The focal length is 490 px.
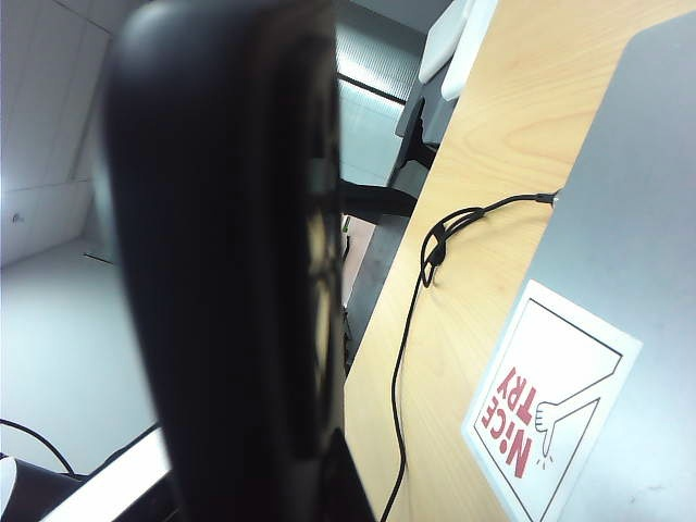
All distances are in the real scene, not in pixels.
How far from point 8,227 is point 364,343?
4034 mm

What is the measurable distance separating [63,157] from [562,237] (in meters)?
4.575

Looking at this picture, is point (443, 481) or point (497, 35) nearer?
point (443, 481)

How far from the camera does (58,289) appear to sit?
3856 mm

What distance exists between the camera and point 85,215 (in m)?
4.659

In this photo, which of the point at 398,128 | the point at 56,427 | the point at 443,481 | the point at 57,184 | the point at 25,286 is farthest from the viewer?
the point at 398,128

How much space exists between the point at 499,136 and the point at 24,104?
12.926ft

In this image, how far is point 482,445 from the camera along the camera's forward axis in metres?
0.252

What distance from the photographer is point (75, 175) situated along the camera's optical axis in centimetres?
427.1

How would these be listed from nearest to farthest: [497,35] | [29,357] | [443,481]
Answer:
[443,481] → [497,35] → [29,357]

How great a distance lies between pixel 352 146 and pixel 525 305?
4885mm

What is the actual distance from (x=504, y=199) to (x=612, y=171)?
12.7 centimetres

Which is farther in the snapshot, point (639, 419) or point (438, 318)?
point (438, 318)

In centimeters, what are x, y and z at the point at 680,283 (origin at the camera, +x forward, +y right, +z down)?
(16.7, 11.0, 0.8)

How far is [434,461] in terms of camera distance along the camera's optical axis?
34.7 cm

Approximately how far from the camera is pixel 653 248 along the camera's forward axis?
184 mm

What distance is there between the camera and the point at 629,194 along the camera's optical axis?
8.15 inches

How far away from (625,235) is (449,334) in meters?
0.210

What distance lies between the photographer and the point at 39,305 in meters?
3.619

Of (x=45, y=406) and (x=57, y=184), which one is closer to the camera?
(x=45, y=406)

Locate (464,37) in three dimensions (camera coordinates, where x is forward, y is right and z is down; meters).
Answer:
(2.284, 0.509, -1.020)

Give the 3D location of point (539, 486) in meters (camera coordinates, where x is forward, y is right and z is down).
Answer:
(0.201, 0.075, 0.092)

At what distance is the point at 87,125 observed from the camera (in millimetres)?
4160
